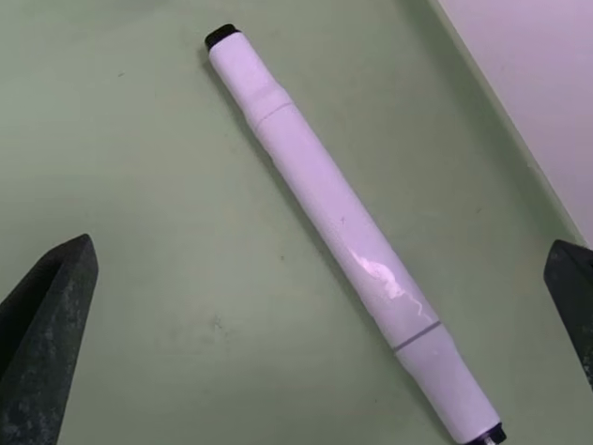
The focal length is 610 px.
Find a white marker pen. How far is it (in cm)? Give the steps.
Location: (414, 331)
Edges: (332, 253), (375, 225)
Apparent size = √((375 − 332)² + (253 − 225)²) = 51 px
Physical size ≈ 1.5 cm
Depth = focal length × physical size / apparent size = 610 × 1.5 / 51 = 17.9 cm
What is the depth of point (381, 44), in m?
0.204
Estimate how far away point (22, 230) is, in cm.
20.2
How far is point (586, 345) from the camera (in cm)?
10.7
